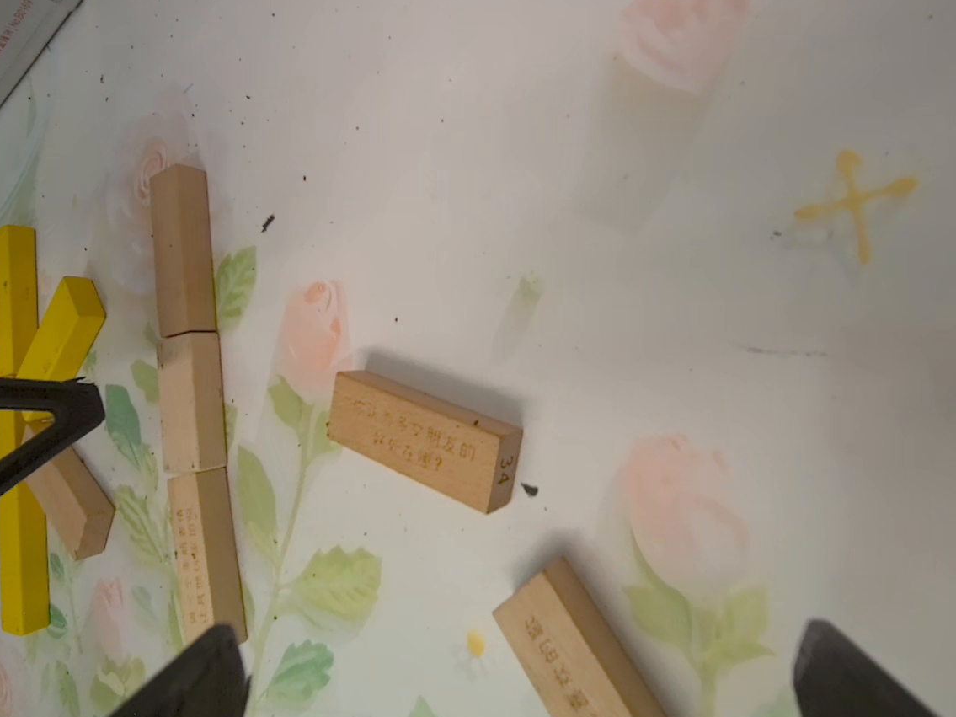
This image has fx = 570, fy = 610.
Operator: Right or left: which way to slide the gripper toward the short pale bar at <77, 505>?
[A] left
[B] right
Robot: [A]
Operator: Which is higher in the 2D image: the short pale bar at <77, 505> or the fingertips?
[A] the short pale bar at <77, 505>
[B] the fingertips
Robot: [A]
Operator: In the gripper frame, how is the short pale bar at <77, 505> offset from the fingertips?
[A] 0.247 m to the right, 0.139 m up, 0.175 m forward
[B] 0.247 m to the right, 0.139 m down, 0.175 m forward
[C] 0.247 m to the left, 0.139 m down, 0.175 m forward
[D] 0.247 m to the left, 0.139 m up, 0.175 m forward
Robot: [C]
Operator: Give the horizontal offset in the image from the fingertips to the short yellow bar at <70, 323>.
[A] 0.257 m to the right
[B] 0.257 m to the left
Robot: [B]
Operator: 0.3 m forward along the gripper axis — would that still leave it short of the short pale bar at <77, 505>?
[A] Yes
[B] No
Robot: [B]
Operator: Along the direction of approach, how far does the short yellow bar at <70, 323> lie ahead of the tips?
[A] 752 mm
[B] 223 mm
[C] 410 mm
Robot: [B]
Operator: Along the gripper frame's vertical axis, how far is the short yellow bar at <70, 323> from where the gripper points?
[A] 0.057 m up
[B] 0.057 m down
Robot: [B]
